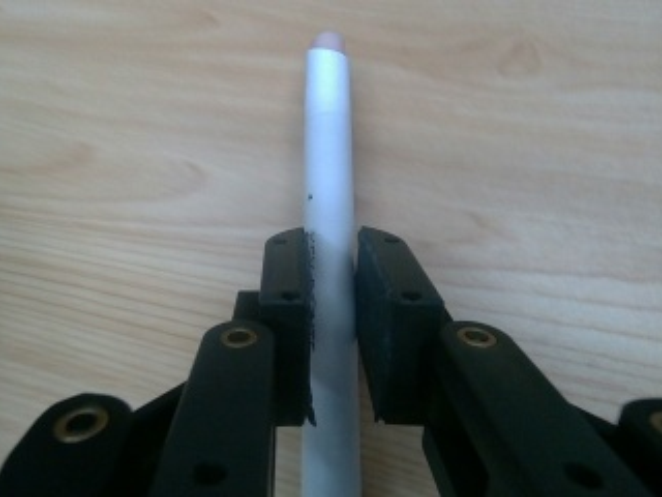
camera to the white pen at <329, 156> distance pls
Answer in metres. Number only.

0.108

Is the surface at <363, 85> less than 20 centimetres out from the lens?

Yes.

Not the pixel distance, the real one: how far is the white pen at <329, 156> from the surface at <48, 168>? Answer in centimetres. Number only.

9.9

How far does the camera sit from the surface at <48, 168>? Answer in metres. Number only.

0.140

